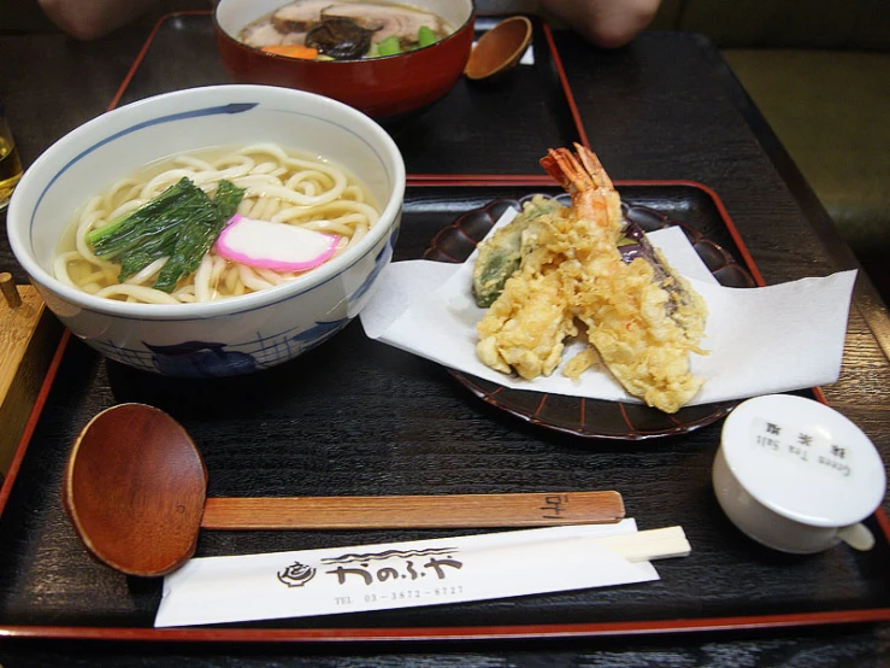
[request] is the black plate with red rim thinner than 6 centimetres across
Return JSON.
[reply] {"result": false}
[request] Find the depth of the wooden spoon at (168, 496). Answer in centimetres. Return JSON.
[reply] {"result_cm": 39.3}
[request] longest dimension the white paper liner
Answer in centimetres. Return JSON.
[reply] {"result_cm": 23.5}
